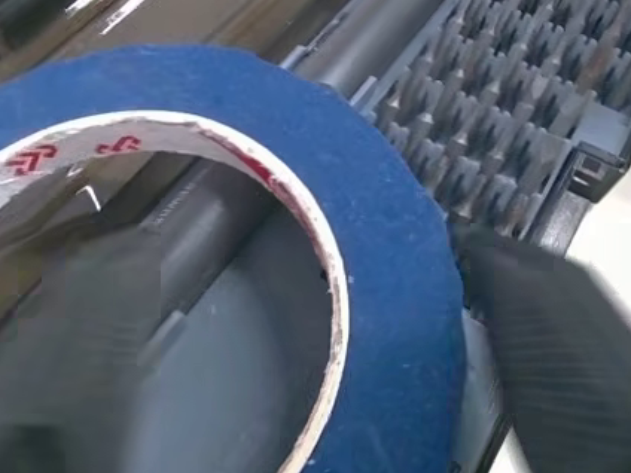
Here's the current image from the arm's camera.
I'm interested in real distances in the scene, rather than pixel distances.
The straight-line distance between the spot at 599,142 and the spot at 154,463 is 11.2 centimeters.
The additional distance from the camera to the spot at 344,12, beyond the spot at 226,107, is 4.4 centimeters.
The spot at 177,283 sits 12.0 centimeters from the camera.
